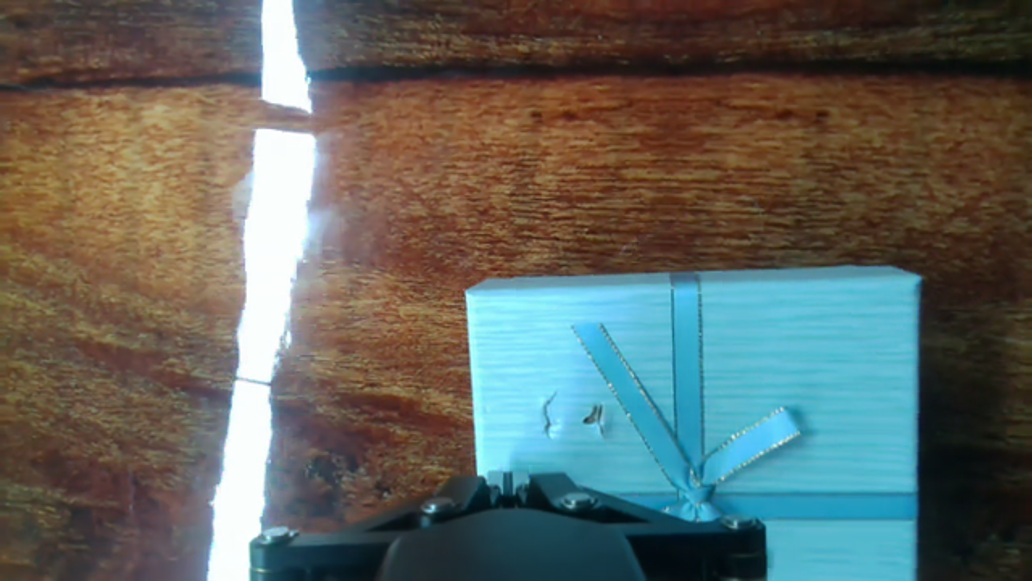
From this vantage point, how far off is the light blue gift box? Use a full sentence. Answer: The light blue gift box is at a depth of 238 mm.
